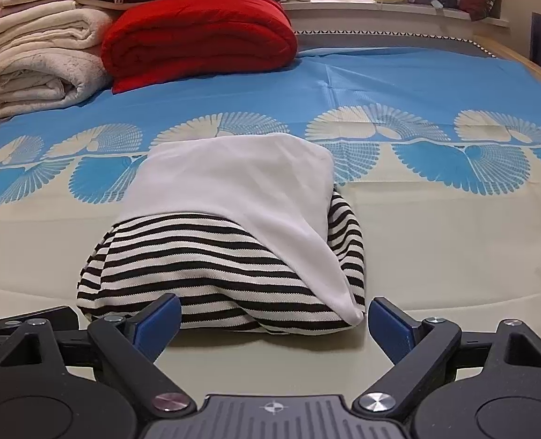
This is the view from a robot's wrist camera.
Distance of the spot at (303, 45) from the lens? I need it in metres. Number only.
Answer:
1.099
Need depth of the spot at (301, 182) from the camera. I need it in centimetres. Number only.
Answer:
40.0
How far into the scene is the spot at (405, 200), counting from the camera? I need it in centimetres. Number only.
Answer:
46.1
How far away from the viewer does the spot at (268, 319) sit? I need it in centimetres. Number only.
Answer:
29.5
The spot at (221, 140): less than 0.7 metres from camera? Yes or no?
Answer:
Yes
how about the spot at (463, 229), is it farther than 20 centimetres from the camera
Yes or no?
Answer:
Yes
